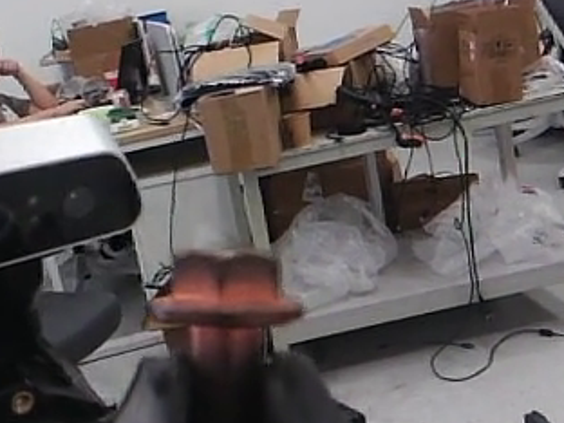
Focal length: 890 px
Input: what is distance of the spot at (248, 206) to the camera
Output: Around 2.34 m
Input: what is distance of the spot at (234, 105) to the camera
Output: Around 2.19 m
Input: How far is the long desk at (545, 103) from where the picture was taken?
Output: Around 2.49 m
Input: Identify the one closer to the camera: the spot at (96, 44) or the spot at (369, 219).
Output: The spot at (369, 219)
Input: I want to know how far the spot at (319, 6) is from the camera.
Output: Around 4.22 m
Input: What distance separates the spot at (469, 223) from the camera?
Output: Around 2.71 m
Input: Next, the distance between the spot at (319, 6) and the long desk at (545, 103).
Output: Around 1.95 m
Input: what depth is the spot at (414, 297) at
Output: Around 2.54 m
